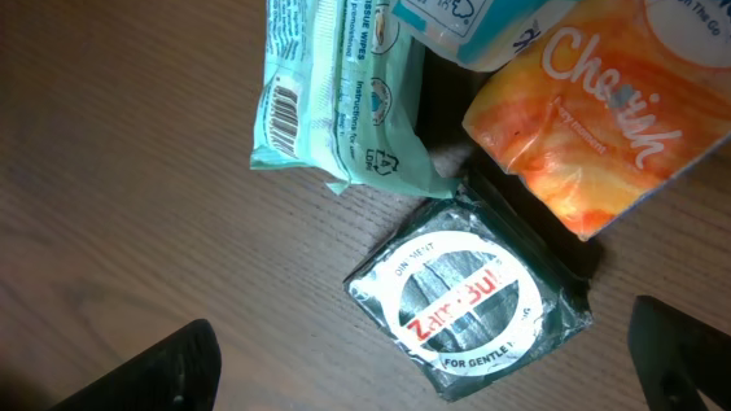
Assuming x increases rightward, does the orange Kleenex pack have a larger x-coordinate than the image's centre pixel?
yes
To carry something from the orange Kleenex pack over to the green packet at (x=344, y=58), which direction in the camera image does the arm travel, left or right?
left
